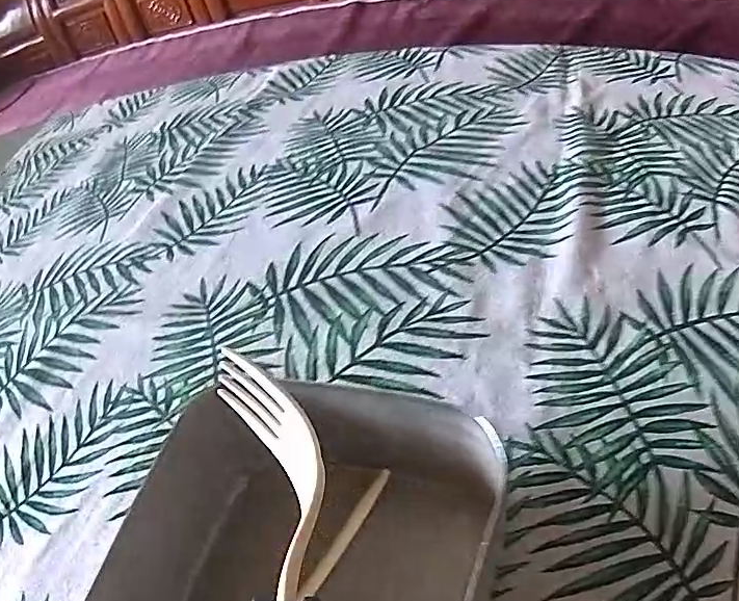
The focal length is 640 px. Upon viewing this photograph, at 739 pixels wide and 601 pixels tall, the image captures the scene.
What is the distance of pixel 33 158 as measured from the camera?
0.642m

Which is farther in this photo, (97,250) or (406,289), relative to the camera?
(97,250)

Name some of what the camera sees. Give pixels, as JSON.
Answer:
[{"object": "cream fork", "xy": [297, 450]}]

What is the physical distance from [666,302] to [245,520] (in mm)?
226

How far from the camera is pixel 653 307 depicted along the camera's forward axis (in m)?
0.295

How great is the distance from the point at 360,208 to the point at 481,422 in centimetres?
22.6

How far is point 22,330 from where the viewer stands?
398 millimetres

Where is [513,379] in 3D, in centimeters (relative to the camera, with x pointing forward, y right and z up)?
(28.1, 6.5, -3.3)

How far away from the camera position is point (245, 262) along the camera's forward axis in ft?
1.263

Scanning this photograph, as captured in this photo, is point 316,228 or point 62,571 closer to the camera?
point 62,571

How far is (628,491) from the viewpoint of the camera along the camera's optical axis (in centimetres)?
22.9

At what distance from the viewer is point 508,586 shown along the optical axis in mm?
211

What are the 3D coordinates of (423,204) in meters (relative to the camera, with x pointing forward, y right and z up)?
(0.388, 0.033, 0.059)

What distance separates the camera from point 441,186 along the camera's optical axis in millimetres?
399

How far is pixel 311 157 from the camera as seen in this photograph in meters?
0.464

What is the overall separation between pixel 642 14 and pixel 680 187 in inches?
26.52

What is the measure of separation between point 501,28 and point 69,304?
2.436ft

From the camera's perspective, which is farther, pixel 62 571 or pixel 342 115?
pixel 342 115
